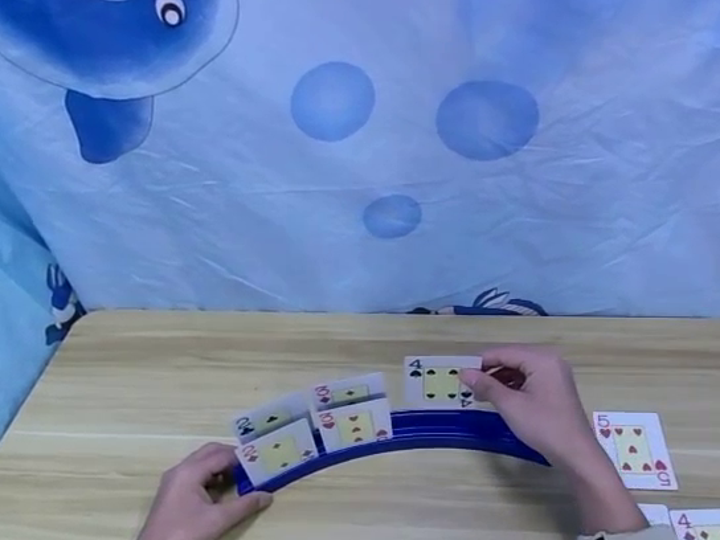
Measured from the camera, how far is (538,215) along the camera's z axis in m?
0.598

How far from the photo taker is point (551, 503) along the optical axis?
0.510 meters

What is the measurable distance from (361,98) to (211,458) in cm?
36.7

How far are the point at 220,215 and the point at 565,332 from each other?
39.5 cm

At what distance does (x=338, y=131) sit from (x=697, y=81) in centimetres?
30.0

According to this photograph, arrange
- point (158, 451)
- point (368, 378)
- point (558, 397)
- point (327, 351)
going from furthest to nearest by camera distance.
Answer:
point (327, 351)
point (158, 451)
point (368, 378)
point (558, 397)

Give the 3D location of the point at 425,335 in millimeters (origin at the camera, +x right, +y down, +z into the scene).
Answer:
(77, 85, 706)

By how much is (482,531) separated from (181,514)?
246mm

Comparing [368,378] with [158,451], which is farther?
[158,451]

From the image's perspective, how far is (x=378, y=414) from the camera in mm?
535

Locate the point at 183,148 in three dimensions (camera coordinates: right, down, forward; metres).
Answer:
(-0.160, -0.123, 0.585)

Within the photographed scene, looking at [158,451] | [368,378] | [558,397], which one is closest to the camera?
[558,397]

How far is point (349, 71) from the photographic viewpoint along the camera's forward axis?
520mm

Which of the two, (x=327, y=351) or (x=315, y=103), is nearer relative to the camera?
(x=315, y=103)

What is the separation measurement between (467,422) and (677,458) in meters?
0.198

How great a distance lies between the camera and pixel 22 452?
1.980ft

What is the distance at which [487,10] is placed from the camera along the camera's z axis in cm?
45.8

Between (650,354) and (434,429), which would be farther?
(650,354)

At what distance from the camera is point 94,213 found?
0.655 meters

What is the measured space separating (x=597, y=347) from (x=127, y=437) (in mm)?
488

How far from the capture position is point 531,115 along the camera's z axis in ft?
1.724

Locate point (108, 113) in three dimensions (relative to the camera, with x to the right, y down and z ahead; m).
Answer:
(-0.217, -0.150, 0.564)

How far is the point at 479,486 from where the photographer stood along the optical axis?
53.6 cm
